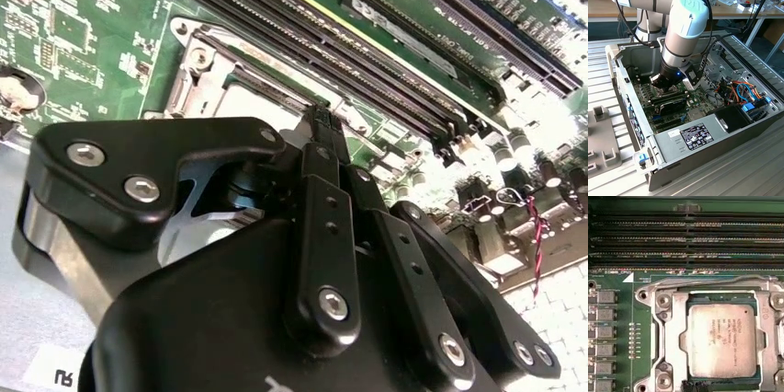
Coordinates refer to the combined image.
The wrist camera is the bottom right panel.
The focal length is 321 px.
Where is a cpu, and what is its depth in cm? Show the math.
Location: (722, 341)
Endpoints: (720, 304), (720, 377)
Apparent span = 377 - 304 = 73 px
Physical span ≈ 4.3 cm
Distance = focal length × physical span / apparent span = 321 × 4.3 / 73 = 18.9 cm
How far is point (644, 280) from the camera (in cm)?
20.0
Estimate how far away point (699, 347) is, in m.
0.19
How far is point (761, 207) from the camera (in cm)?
21.1
